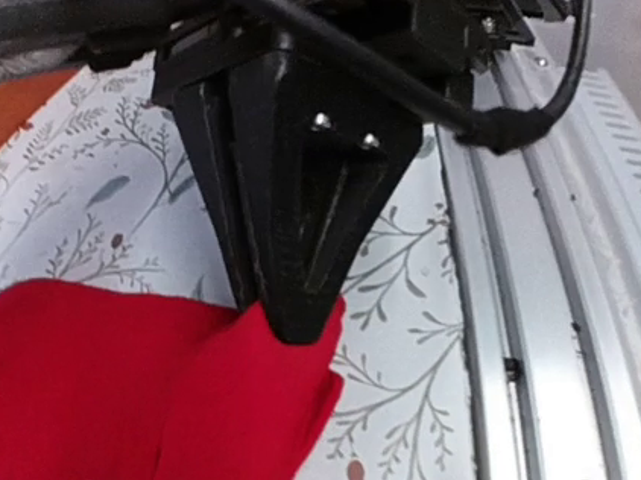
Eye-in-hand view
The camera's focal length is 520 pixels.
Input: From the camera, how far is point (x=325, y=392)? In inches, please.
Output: Approx. 6.2 in
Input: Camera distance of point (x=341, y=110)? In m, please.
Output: Approx. 0.137 m
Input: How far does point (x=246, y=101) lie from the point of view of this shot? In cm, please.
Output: Approx. 13.0 cm
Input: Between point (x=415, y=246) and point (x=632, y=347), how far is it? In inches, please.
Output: Approx. 3.7 in
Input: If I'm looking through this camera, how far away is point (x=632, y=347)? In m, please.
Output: Approx. 0.167 m
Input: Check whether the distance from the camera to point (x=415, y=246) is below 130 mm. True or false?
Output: False
